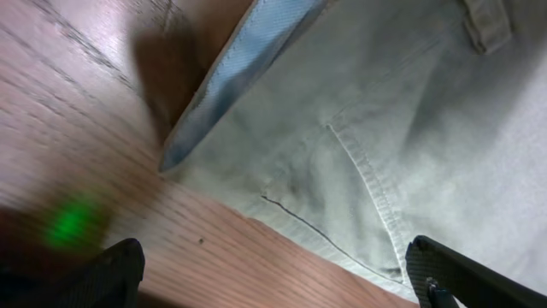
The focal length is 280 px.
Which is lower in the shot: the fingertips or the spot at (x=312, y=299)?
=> the spot at (x=312, y=299)
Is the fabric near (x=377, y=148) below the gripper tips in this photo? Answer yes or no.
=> no
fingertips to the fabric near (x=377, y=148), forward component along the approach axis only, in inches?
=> around 2.1 in
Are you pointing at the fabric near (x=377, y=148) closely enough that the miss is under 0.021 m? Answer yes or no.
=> no
